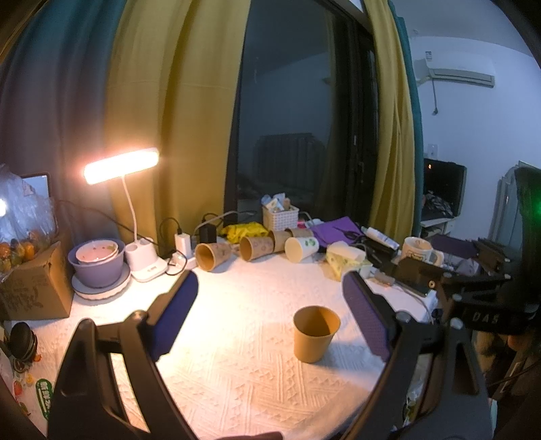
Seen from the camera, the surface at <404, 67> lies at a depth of 86 cm.
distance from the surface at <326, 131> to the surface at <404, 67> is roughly 78 cm
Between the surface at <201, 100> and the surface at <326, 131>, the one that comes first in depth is the surface at <201, 100>.
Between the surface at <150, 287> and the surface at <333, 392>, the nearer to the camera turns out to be the surface at <333, 392>.
